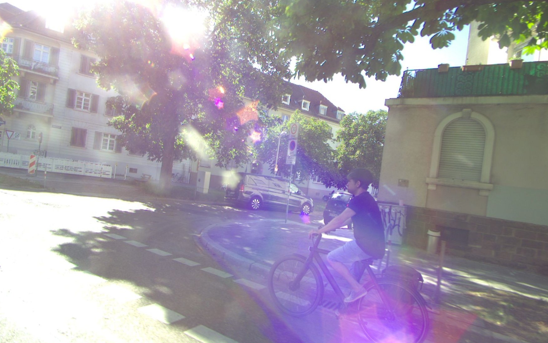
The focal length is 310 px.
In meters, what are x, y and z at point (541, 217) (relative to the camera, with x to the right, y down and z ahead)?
(6.43, 1.06, 7.57)

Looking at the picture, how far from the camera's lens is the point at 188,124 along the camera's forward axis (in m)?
17.3

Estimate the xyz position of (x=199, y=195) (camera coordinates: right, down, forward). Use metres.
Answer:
(-4.31, 1.37, 17.84)

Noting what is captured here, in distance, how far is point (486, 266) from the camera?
7.51 meters

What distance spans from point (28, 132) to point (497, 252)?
33859 millimetres

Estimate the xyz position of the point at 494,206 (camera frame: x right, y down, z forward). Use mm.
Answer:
(5622, 867, 8012)

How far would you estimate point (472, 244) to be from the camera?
8.10 metres

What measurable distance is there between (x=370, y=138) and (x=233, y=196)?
16559 mm

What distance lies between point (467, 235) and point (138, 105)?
45.8 feet

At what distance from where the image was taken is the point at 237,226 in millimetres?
9969

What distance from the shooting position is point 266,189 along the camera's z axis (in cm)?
1638

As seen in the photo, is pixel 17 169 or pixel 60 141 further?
pixel 60 141

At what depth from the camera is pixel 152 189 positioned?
16452mm

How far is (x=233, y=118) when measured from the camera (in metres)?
18.4

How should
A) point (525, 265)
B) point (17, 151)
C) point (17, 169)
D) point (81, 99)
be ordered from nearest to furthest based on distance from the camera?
point (525, 265) → point (17, 169) → point (17, 151) → point (81, 99)

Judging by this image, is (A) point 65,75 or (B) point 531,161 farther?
(A) point 65,75

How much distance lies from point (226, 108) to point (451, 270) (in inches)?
565

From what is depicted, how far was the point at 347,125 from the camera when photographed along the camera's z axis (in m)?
29.9

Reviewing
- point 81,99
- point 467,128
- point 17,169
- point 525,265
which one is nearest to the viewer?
point 525,265

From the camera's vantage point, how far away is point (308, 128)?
22.4 m

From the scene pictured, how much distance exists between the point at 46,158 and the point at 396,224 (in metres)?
28.8

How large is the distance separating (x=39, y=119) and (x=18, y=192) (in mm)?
20398

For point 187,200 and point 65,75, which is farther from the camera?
point 65,75
